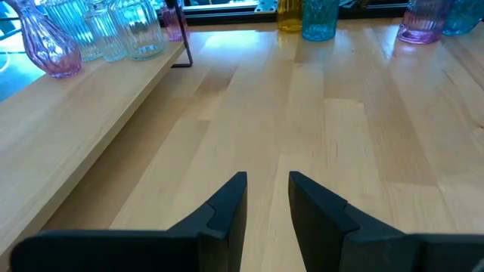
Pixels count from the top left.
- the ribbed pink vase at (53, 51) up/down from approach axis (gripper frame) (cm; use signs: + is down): -5.4
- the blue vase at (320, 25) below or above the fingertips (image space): above
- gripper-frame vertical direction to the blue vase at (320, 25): up
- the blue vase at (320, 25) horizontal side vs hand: right
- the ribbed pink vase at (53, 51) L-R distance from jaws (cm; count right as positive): -26.8
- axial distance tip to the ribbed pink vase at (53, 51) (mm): 249
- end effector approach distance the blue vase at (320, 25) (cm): 38.8
